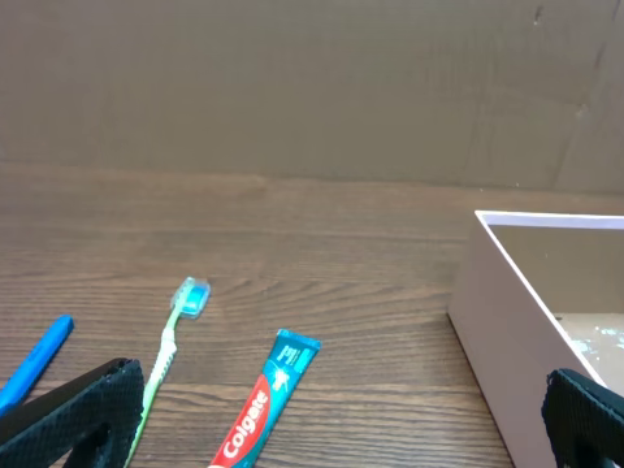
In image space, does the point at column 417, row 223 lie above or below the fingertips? above
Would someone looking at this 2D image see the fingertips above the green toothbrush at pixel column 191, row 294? no
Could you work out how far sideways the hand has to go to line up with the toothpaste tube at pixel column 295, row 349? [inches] 1.3 left
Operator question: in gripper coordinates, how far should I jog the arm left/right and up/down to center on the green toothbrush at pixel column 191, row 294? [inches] 5.0 left, 5.1 down
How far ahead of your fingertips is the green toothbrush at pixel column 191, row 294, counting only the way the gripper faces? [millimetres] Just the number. 229
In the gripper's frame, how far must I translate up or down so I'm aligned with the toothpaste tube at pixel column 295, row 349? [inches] 5.6 down
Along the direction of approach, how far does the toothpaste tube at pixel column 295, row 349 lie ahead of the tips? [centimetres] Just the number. 17.4
